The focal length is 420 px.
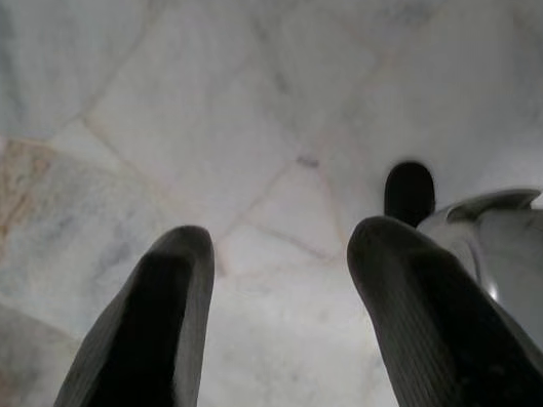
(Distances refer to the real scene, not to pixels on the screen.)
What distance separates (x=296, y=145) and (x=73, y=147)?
15.67 inches

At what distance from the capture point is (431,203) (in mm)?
640

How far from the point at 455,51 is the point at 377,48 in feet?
0.365

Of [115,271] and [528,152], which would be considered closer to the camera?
[528,152]

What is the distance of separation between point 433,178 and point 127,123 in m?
0.506

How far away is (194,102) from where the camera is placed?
0.684m

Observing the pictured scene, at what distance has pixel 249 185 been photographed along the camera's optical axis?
68.6 centimetres

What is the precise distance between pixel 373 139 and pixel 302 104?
0.402 feet

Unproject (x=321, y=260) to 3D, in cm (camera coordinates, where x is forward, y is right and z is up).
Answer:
(68.5, 8.1, -9.4)

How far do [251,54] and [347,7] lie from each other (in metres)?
0.159

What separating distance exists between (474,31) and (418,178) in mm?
226

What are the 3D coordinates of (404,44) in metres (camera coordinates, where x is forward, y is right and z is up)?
(0.628, 0.197, 0.236)

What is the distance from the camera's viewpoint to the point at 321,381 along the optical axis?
716 millimetres

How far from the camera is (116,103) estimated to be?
2.317ft

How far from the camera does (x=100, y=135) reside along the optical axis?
719mm

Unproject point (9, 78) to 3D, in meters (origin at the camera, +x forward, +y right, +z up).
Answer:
(0.745, -0.481, 0.230)

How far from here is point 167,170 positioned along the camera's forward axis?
70.6 centimetres

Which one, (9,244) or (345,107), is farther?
(9,244)

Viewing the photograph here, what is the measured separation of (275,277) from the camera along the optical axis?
27.59 inches

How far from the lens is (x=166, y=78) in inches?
27.03

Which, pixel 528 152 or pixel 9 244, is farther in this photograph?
pixel 9 244
